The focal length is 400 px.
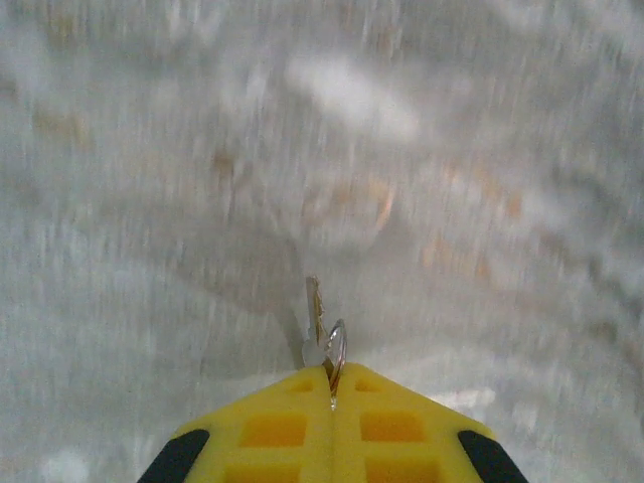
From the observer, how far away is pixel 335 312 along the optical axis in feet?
0.33

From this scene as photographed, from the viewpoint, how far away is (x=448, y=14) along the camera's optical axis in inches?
3.51

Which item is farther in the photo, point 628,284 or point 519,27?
point 628,284

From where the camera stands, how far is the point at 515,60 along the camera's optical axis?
0.09m

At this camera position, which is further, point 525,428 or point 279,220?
point 525,428

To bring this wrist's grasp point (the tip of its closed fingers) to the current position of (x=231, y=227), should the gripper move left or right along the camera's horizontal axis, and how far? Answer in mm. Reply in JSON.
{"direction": "left", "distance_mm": 23}

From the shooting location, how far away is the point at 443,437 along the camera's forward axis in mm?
62

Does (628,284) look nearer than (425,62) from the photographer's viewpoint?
No

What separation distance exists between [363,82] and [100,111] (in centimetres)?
5.7

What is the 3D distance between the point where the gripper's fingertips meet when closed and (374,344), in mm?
18

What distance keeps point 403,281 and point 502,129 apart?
4.5 cm

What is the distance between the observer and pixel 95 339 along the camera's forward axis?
0.09 m

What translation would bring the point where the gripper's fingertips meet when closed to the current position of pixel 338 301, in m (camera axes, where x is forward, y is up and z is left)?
(0.007, 0.020, -0.002)

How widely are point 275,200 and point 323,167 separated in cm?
1.4

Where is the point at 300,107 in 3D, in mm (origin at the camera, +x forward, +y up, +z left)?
(88, 30, 6)

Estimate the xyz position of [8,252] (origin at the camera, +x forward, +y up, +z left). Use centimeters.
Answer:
(8.4, -0.2, 6.9)

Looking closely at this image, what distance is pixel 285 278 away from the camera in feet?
0.32

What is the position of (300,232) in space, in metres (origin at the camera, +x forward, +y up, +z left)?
(0.094, 0.002, 0.006)

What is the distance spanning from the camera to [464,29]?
9.0 cm

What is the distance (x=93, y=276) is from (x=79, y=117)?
3.4 cm

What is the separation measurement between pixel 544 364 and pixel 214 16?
125mm

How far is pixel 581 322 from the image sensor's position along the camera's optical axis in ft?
0.37

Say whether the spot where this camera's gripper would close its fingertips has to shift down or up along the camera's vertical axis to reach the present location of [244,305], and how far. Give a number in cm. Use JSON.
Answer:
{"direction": "up", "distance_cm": 2.0}

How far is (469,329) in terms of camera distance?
10.8 cm
